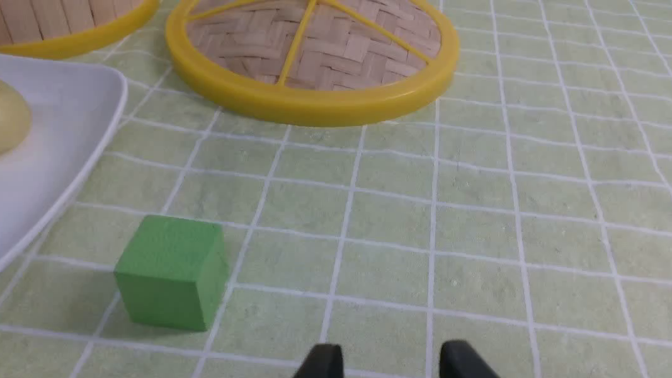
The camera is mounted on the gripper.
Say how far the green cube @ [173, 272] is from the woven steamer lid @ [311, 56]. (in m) 0.21 meters
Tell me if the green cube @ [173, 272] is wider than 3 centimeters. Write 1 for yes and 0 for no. 1
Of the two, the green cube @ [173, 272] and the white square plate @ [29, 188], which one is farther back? The white square plate
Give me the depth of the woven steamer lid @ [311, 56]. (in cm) 39 centimeters
